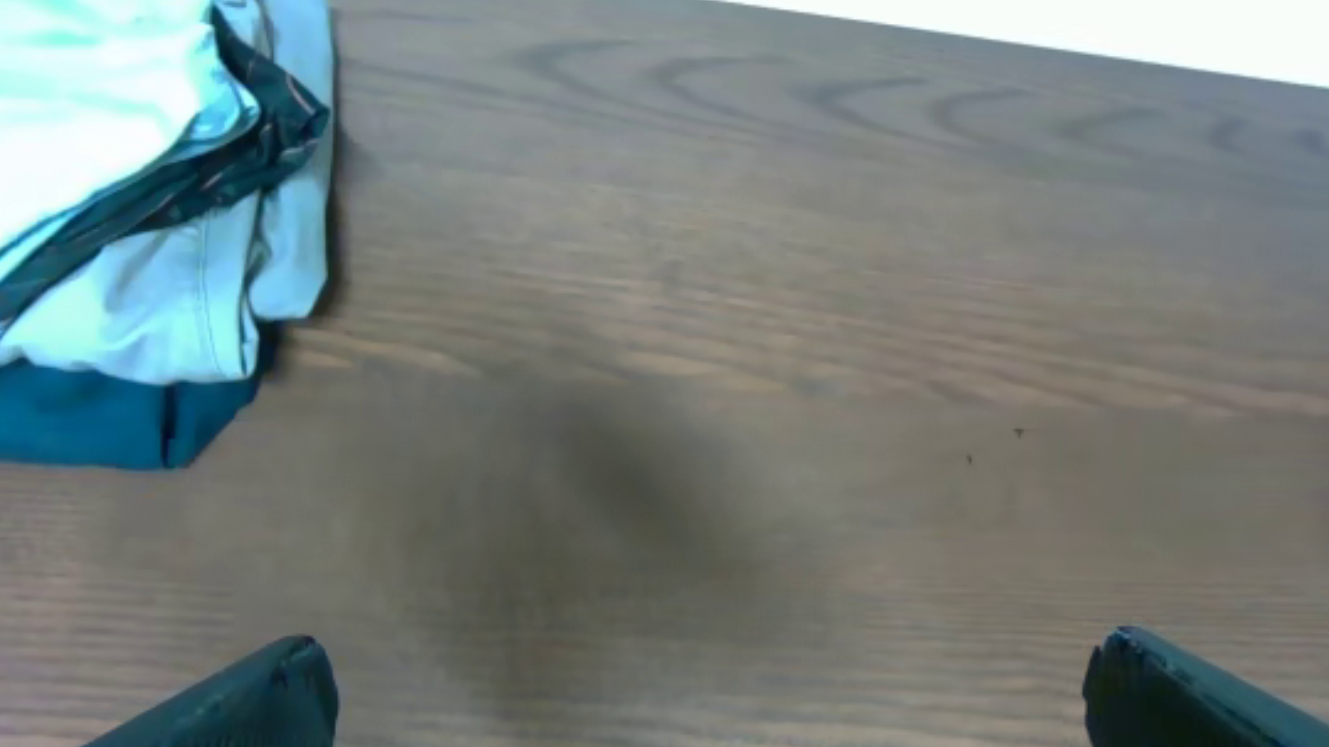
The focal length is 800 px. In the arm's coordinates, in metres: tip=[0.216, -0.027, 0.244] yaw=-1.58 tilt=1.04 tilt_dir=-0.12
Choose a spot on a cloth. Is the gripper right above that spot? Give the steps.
Cloth: at (196, 183)
Where the gripper would land: below the image
Gap right in the image ≈ -0.192 m
Gap up in the image ≈ 0.234 m
Image right, in the arm's axes = (cos(yaw), sin(yaw)) = (cos(-1.58), sin(-1.58)) = (-0.009, -1.000)
Image up, in the arm's axes = (-sin(yaw), cos(yaw)) = (1.000, -0.009)
Move = gap right × image right + gap up × image up = -0.192 × (-0.009, -1.000) + 0.234 × (1.000, -0.009) = (0.236, 0.190) m
Target = tip + move = (0.216, -0.027) + (0.236, 0.190) = (0.452, 0.163) m
Distance to move = √(0.236² + 0.190²) = 0.303 m
Lined up (within 0.02 m)? 0.303 ≥ 0.02, so no
